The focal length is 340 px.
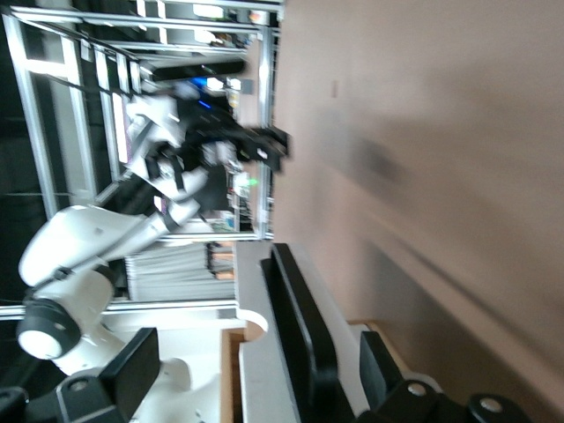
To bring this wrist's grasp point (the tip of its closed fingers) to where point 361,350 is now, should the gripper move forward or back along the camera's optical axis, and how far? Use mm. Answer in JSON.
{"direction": "back", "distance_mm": 23}

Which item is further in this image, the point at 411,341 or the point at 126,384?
the point at 411,341

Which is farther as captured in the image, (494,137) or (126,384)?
(494,137)

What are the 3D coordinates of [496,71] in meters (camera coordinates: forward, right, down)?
(0.247, 0.155, -0.103)

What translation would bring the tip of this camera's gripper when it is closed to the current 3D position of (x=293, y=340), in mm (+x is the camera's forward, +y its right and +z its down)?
(48, 17, 20)

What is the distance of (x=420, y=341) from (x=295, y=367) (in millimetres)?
214

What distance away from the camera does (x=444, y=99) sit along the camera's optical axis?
306 mm

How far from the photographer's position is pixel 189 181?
47.1 cm

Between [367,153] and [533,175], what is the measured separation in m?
0.268

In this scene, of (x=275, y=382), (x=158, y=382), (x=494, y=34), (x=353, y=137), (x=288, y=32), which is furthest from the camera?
(x=288, y=32)

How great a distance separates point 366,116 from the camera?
47.3 centimetres

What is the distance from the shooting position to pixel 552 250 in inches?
8.20

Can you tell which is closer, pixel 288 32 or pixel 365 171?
pixel 365 171

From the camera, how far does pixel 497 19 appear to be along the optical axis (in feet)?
0.803

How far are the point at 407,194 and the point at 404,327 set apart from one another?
151 millimetres

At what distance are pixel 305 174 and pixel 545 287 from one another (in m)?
0.642

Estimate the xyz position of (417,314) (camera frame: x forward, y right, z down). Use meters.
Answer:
(0.360, 0.141, 0.107)

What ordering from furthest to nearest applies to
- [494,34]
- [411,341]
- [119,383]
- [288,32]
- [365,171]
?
[288,32] > [365,171] > [411,341] > [494,34] > [119,383]

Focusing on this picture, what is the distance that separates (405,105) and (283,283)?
244 millimetres

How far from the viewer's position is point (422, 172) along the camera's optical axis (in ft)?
1.127

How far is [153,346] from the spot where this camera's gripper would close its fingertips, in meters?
0.049

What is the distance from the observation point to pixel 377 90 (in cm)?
43.7

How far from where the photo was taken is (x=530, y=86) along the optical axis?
22.0 centimetres

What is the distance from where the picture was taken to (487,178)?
25.8 cm

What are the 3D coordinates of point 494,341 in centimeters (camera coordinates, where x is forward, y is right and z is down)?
(25.5, 15.9, 9.7)

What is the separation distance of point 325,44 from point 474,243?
20.08 inches

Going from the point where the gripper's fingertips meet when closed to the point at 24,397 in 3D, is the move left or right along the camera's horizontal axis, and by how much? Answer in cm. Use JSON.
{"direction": "left", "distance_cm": 7.0}
